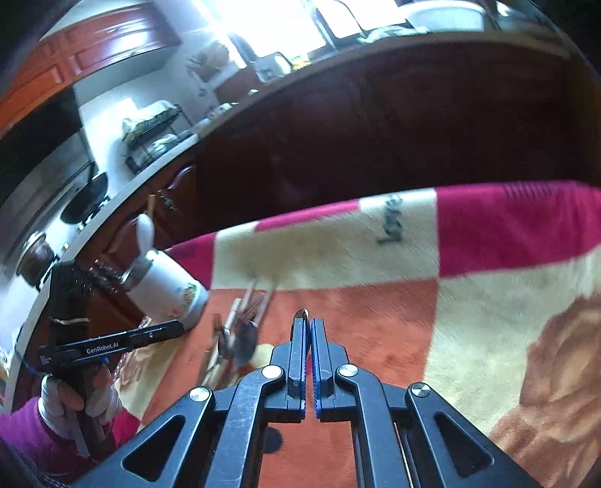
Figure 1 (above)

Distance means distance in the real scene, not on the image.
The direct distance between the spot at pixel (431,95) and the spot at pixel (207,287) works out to 86.4 cm.
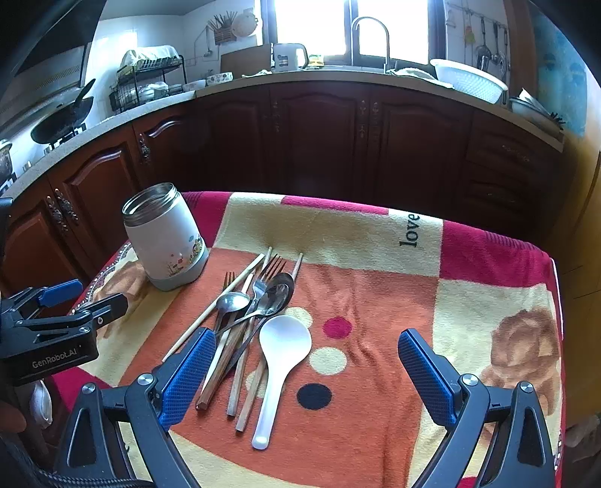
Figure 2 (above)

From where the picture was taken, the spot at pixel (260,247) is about 34.6 cm away.
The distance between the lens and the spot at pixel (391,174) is 87.2 cm.
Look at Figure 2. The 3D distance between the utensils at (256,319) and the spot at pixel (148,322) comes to 15.7 cm.
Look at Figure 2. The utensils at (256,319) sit 25.9 cm from the camera.
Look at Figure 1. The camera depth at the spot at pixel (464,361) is 14.0 cm.
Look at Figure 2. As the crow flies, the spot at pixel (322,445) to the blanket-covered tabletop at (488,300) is 27.6 cm.
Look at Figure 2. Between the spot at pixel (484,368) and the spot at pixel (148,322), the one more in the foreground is the spot at pixel (484,368).
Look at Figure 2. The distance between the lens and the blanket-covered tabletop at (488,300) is 24.0 cm.
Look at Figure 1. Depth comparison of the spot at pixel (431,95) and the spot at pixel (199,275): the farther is the spot at pixel (431,95).
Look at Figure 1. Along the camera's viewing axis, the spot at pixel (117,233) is 69.2 cm out.
